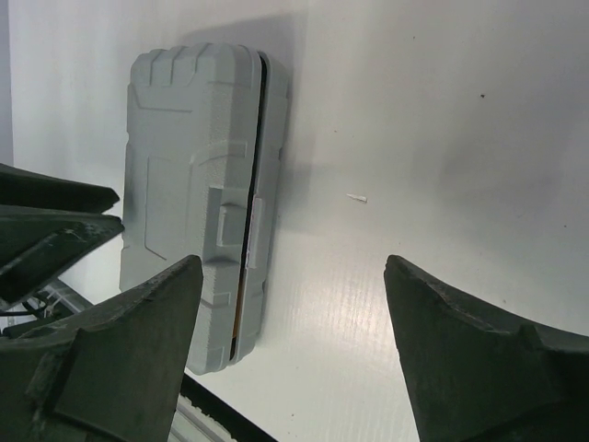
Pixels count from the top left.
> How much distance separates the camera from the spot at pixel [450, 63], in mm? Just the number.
163
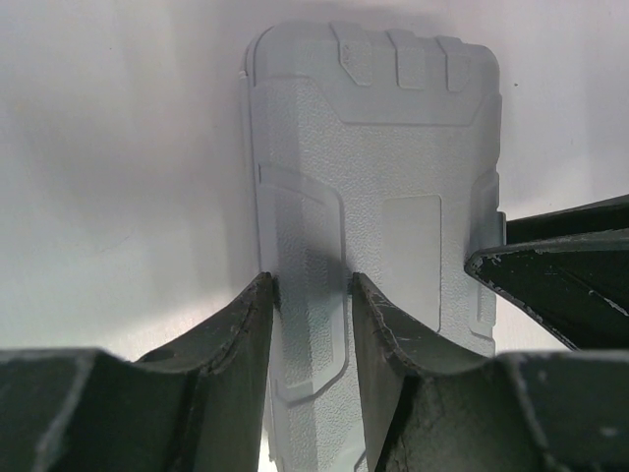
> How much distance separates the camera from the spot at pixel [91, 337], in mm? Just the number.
154
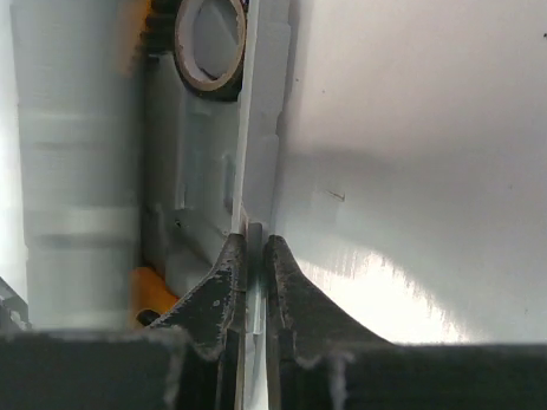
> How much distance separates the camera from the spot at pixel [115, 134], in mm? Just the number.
224
